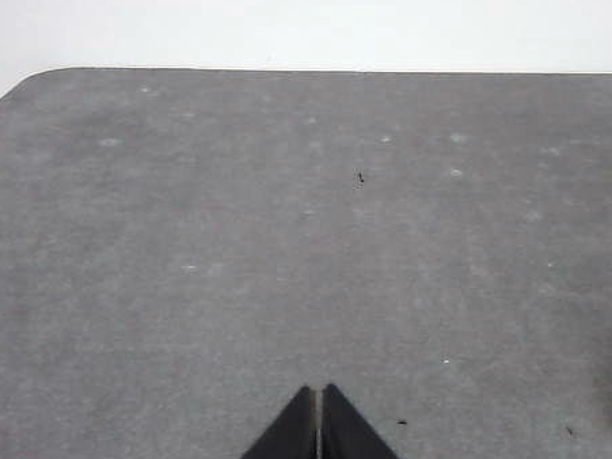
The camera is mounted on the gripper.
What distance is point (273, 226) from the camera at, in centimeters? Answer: around 41.9 cm
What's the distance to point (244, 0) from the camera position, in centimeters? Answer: around 68.6 cm
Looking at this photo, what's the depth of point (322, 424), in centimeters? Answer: around 12.0 cm
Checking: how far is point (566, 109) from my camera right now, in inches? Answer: around 24.6 in
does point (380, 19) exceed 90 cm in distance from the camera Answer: no
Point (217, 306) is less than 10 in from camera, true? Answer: no
